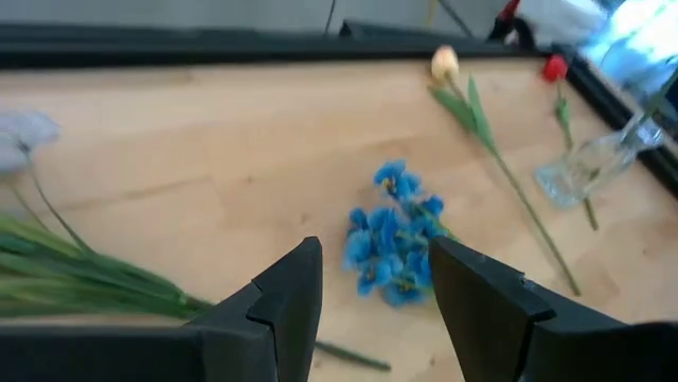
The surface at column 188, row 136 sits 268 millimeters from the camera.
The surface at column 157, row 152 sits 252 millimeters from the camera.
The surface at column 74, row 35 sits 260 millimeters from the camera.
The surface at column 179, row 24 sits 1597 millimeters from the camera.
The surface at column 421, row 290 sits 251 millimeters from the camera.
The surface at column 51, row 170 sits 219 millimeters from the camera.
